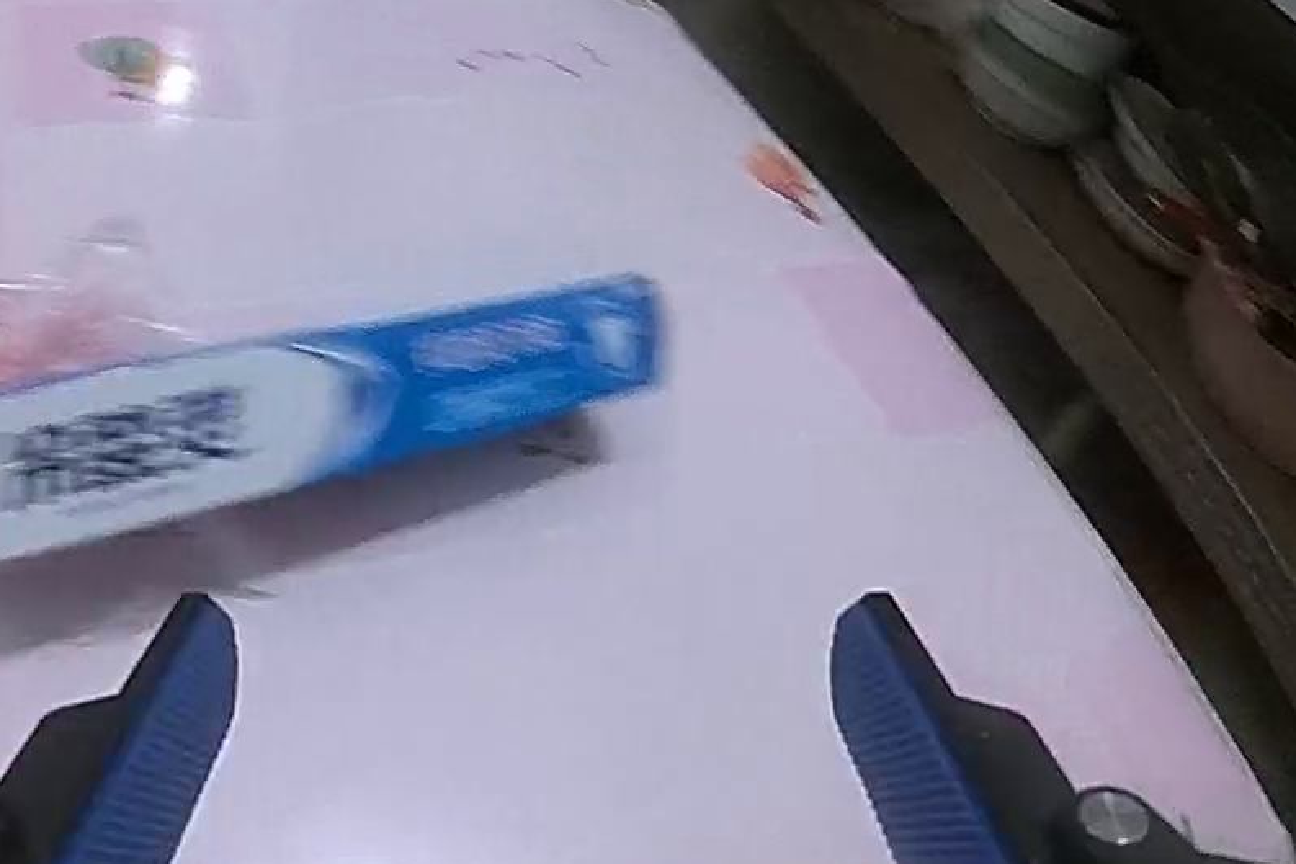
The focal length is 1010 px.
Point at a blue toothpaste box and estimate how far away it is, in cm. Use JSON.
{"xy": [126, 448], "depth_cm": 19.5}
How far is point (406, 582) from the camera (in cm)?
24.8
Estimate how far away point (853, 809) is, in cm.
23.3
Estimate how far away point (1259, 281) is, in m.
0.59
